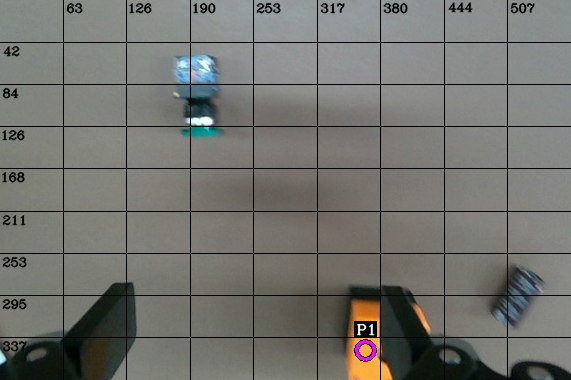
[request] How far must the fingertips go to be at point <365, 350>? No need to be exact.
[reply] 31 cm.
